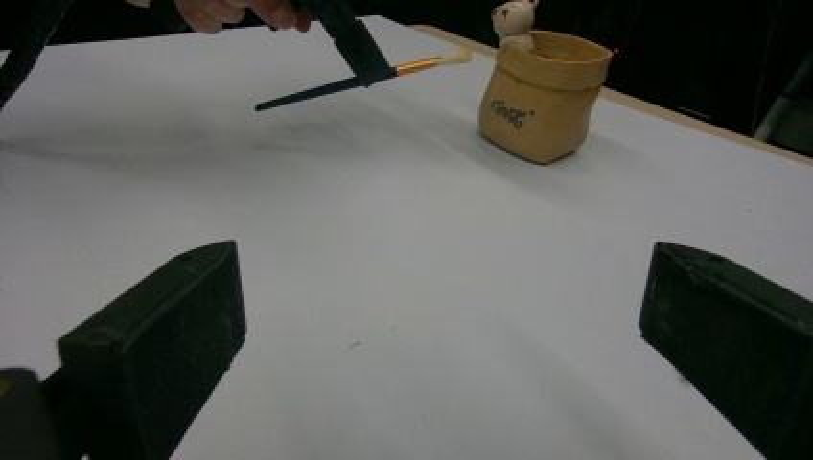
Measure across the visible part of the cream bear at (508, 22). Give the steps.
Actual span ≈ 2.6 cm
Edges: (493, 21), (531, 24)
Apparent span = √((531 − 493)² + (24 − 21)²) = 38 px
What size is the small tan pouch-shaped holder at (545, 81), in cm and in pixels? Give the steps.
Actual span ≈ 10.1 cm
Edges: (521, 155), (561, 35)
Apparent span = √((561 − 521)² + (155 − 35)²) = 126 px
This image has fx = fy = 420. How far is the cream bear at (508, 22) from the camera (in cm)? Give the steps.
Depth = focal length × actual span ÷ apparent span = 420 × 2.6 ÷ 38 = 28.7 cm
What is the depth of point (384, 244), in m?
0.23
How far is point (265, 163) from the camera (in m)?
0.29
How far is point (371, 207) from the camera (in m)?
0.26
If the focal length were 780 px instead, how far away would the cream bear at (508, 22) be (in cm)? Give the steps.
Depth = focal length × actual span ÷ apparent span = 780 × 2.6 ÷ 38 = 53.4 cm
